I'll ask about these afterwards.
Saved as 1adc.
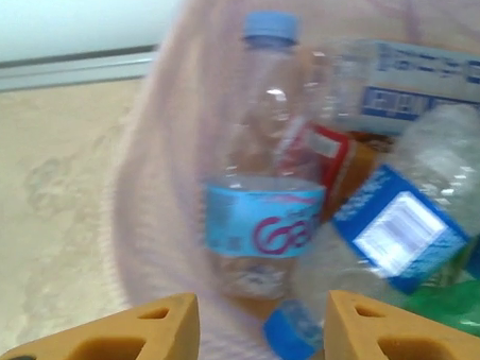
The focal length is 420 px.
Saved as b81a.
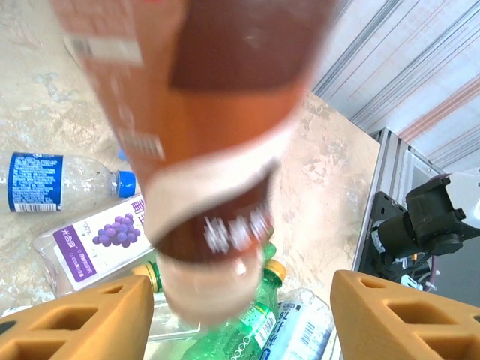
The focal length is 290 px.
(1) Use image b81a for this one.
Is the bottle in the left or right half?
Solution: left
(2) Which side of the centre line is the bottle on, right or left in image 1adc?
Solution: right
